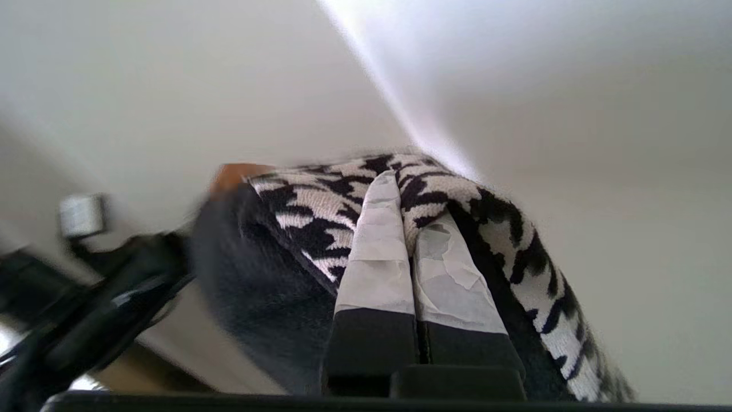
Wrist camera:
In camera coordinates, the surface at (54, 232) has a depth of 46.1 centimeters.
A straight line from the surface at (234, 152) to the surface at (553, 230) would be 48.8 centimeters long.
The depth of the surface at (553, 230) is 52.1 centimeters.
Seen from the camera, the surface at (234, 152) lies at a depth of 57.1 centimeters.
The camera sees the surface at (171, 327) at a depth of 54.5 centimeters.
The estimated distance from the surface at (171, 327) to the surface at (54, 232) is 19.9 centimeters.
